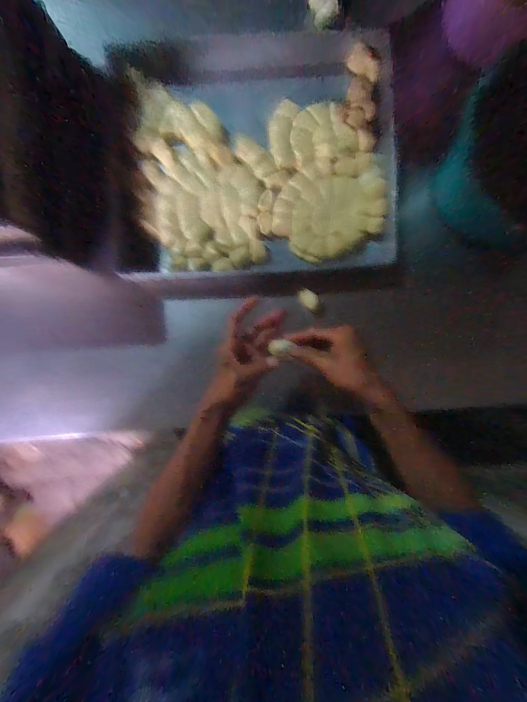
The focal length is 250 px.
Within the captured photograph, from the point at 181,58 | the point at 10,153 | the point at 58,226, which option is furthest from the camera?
the point at 181,58

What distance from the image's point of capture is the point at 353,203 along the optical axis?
481 millimetres

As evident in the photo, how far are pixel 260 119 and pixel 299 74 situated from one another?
10.3 cm

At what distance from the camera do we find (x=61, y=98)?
0.439m

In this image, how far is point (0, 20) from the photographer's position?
352 millimetres

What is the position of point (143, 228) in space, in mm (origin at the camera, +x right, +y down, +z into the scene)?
(-241, -245, 497)

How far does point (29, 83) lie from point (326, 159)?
0.503 metres

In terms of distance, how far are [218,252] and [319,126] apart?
31.0 centimetres

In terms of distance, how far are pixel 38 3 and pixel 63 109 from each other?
0.207m

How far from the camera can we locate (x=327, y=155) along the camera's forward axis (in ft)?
1.602

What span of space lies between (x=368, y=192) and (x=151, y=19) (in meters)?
0.565

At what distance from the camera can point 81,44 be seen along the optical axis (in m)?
0.490

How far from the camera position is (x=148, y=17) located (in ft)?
1.655

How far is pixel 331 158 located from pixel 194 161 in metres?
0.270

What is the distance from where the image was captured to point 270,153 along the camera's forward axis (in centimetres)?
48.3

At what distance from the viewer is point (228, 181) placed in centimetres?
48.6

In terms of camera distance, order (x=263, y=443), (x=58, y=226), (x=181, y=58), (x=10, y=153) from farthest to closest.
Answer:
(x=181, y=58) > (x=58, y=226) > (x=10, y=153) > (x=263, y=443)

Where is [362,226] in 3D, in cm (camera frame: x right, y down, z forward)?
(18.9, -23.9, 47.3)

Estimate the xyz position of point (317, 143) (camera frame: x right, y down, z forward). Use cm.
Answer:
(10.6, -40.6, 48.4)

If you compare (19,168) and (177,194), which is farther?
(177,194)

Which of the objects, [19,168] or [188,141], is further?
[188,141]

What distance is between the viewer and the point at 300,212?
48.8 centimetres

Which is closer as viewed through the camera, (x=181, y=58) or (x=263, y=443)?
(x=263, y=443)
